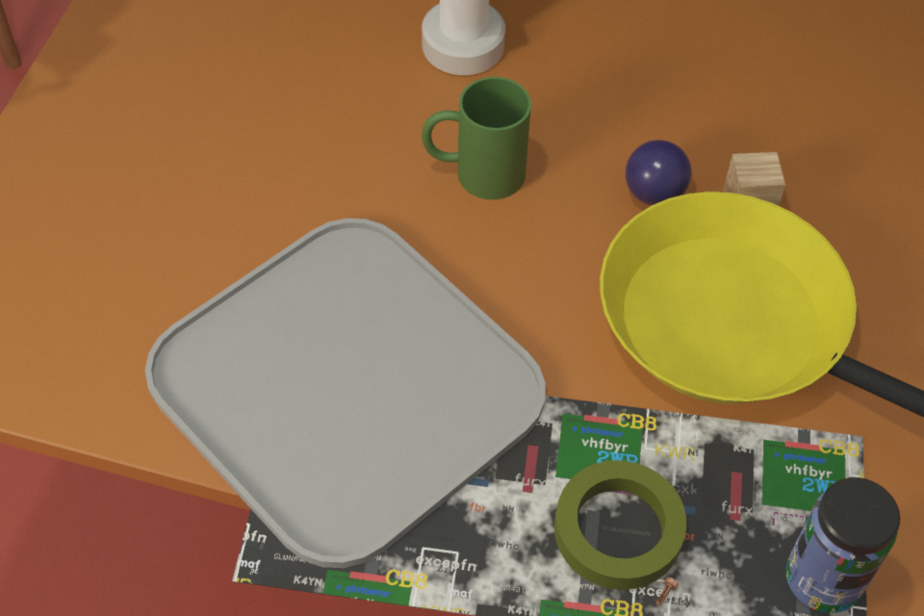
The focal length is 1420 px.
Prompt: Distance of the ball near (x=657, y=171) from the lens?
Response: I'd say 1.40 m.

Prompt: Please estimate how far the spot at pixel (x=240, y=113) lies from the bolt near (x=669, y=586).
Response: 0.68 m

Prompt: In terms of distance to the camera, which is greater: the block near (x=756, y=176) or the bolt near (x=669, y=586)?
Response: The farther one is the block.

